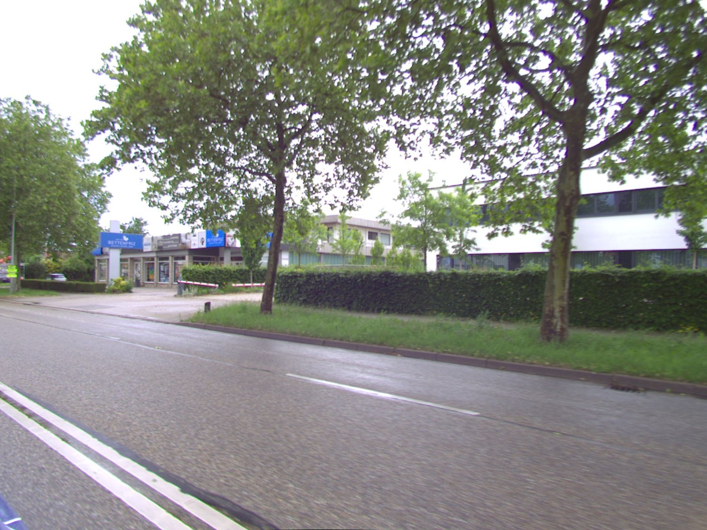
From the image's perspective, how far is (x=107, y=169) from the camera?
36.7 feet

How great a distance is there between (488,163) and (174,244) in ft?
117

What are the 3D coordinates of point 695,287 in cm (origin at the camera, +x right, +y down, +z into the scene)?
(873, 56, 1189)

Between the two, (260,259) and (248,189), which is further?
(260,259)

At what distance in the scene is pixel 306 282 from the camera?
19532 millimetres

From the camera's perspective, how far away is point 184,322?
14.7 m

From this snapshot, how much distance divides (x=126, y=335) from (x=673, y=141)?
1561cm

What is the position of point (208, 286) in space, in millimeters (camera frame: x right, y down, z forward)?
(-8456, 1231, 25219)

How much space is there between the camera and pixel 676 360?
7535 mm

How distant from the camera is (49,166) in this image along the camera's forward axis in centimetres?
3118

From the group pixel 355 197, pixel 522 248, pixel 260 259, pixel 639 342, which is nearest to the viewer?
pixel 639 342

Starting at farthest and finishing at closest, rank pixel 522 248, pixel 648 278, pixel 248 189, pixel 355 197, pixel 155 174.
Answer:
pixel 522 248 > pixel 248 189 > pixel 355 197 > pixel 155 174 > pixel 648 278

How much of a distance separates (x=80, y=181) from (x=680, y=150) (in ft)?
120

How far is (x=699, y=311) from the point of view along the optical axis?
11.6 meters

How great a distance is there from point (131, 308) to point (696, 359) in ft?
70.0

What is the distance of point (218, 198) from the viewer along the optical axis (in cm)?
1708

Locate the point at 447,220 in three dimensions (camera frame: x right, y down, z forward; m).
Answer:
(4.56, -2.12, 21.87)

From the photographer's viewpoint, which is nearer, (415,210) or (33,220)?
(415,210)

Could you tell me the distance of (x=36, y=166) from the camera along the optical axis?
106ft

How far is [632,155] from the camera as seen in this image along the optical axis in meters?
13.3

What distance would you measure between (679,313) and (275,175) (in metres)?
13.3

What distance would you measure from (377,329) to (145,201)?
37.3 feet

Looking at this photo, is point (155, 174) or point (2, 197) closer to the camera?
point (155, 174)
